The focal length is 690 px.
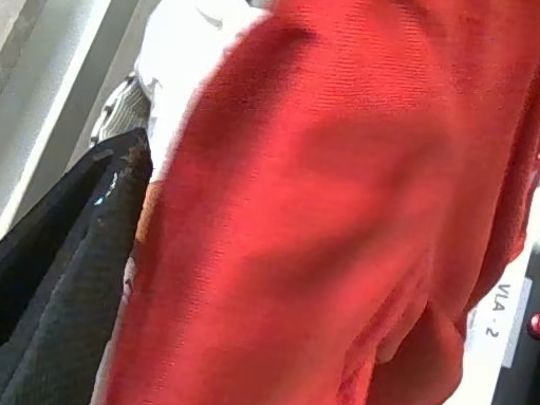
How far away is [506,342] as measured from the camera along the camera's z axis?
745 millimetres

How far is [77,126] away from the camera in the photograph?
1.18 metres

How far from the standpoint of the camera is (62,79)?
1.11 metres

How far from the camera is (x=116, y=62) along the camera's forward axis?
1.22 m

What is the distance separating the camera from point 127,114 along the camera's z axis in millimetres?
803

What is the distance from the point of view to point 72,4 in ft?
3.58
